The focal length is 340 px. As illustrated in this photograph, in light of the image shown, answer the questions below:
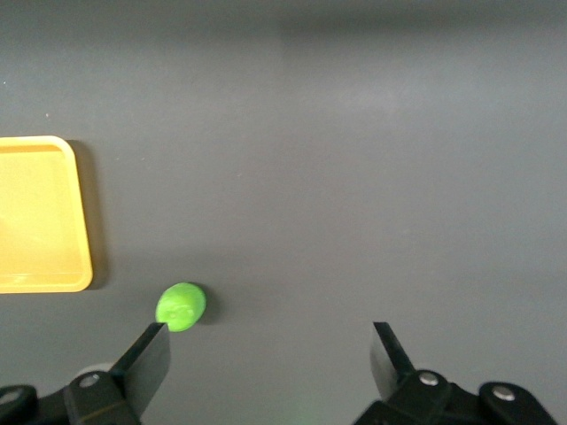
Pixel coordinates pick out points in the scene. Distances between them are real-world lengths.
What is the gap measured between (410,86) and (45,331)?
0.776 meters

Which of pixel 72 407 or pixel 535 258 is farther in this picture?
pixel 535 258

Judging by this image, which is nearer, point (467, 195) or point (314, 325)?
point (467, 195)

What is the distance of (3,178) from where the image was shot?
1.924 feet

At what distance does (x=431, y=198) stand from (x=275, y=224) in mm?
260

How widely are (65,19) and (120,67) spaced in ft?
0.360

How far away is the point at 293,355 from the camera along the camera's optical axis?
62.3cm

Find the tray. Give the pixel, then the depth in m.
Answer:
[42,217], 0.596 m

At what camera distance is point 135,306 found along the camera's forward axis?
61.9cm

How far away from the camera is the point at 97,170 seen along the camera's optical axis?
0.578m

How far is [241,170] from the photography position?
567 mm

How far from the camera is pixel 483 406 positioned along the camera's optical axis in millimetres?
95

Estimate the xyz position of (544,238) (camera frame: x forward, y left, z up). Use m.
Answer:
(0.565, -0.431, -0.041)

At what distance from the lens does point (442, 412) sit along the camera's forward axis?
0.093 meters

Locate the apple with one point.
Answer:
(181, 307)

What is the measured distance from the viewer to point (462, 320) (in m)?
0.597

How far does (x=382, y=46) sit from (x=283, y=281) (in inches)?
16.21

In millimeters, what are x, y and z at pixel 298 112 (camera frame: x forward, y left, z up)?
(547, -20, 161)

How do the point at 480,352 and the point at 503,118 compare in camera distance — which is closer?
the point at 503,118
